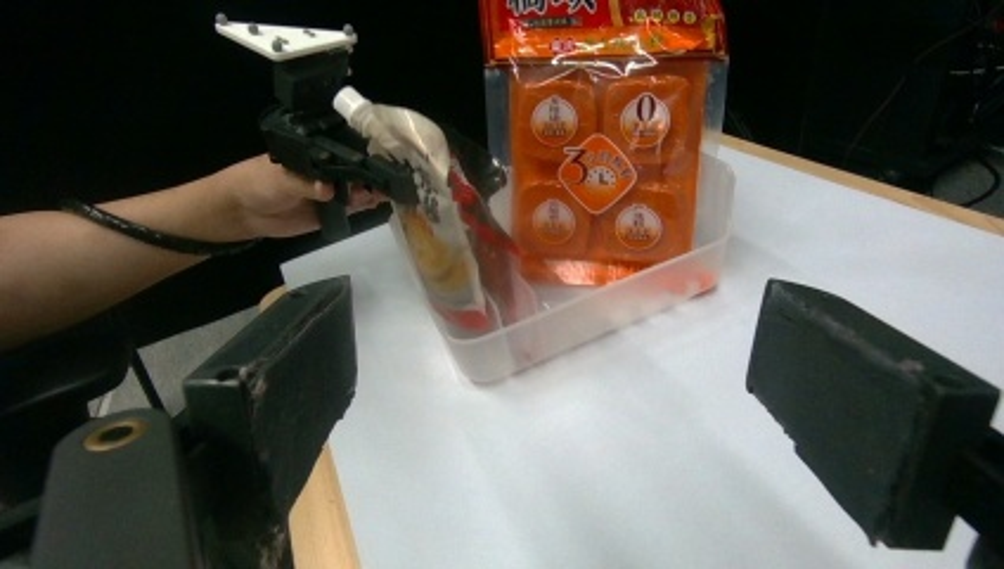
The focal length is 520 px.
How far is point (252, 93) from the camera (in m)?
1.072
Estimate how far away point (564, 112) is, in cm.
39.1
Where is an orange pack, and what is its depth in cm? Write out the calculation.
Pixel: (605, 67)
Edge pixels: (491, 142), (704, 142)
Apparent size = 704 − 491 = 213 px
Physical size ≈ 16.5 cm
Distance = focal length × physical size ÷ apparent size = 520 × 16.5 ÷ 213 = 40.3 cm
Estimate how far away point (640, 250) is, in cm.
40.7
